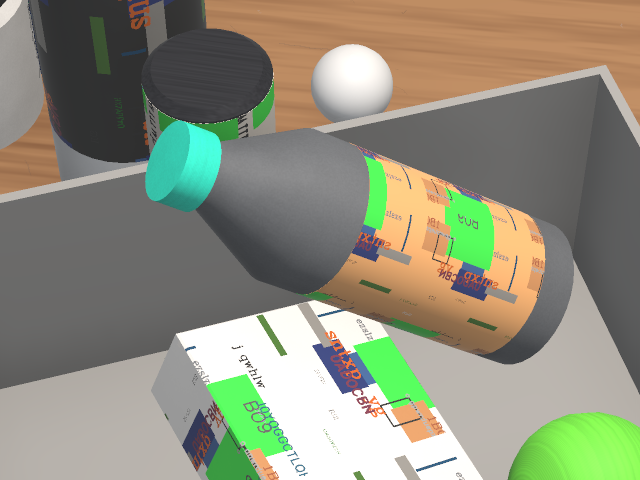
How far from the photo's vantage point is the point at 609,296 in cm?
79.1

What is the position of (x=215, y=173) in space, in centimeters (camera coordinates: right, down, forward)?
(-3.7, -2.3, 63.4)

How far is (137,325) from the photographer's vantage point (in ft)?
2.556

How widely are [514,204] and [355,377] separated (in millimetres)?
146

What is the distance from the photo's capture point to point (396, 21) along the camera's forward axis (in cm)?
93.6

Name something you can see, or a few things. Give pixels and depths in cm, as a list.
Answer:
- bottle [372,236]: 65.1 cm

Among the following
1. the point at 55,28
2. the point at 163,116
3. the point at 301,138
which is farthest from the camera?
the point at 55,28

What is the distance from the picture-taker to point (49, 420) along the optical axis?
77.5 cm

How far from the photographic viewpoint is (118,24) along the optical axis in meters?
0.755

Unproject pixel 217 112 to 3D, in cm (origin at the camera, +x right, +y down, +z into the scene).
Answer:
(-4.0, -5.0, 71.2)

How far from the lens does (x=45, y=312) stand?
75.5 cm

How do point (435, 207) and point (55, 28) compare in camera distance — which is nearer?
point (435, 207)

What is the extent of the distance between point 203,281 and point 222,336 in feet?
0.325

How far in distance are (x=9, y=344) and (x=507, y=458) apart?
0.705 ft

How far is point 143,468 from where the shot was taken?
75.9cm

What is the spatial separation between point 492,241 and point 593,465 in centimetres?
10.3

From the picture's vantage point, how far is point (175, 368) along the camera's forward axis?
67.2cm

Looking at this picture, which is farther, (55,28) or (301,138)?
(55,28)
